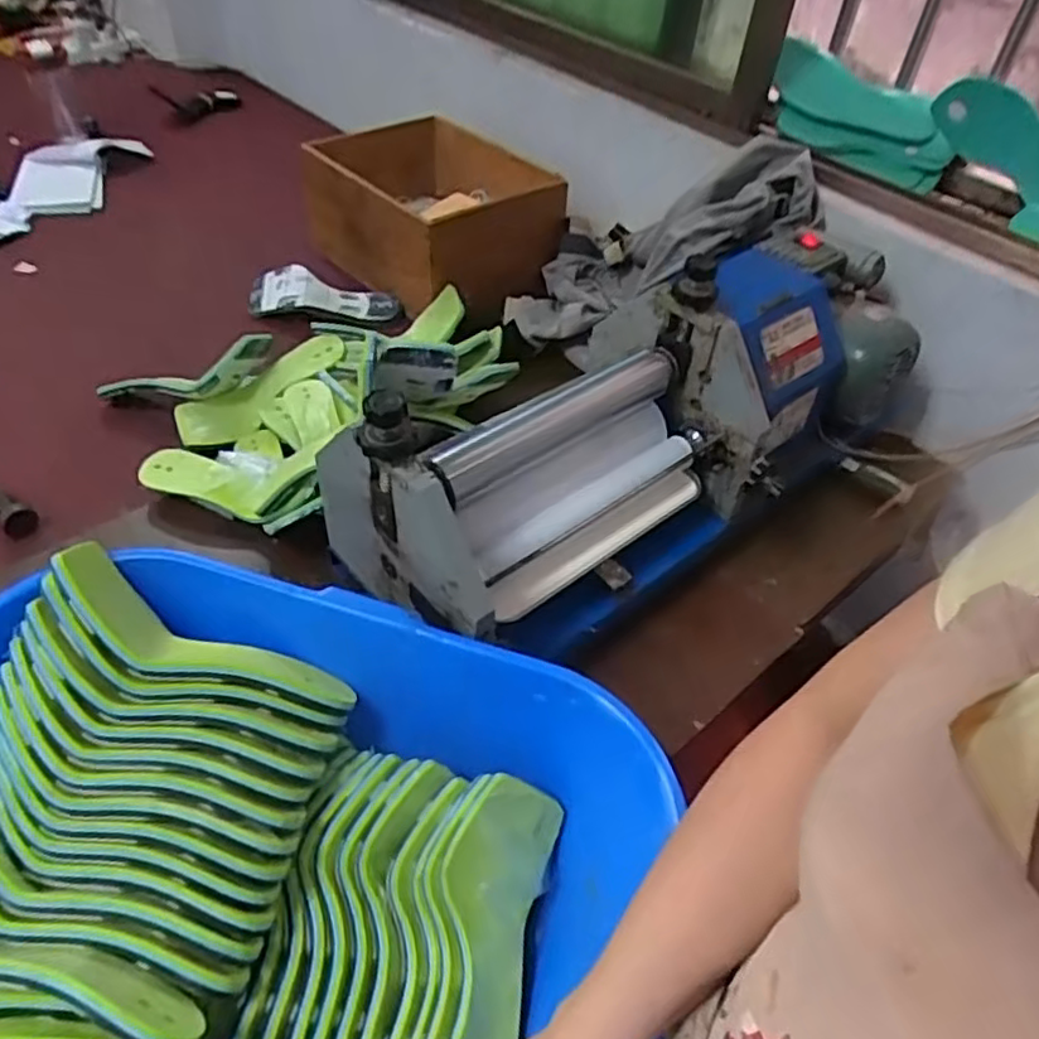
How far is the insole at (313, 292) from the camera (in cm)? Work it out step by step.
Opposite edges: (249, 295), (398, 303)
Actual size ≈ 22.2 cm
Size in pixels = √((398 - 249)² + (303 - 295)²) = 149 px
Focal length ≈ 770 px
Distance from the camera = focal length × actual size / size in pixels = 770 × 22.2 / 149 = 114.7 cm
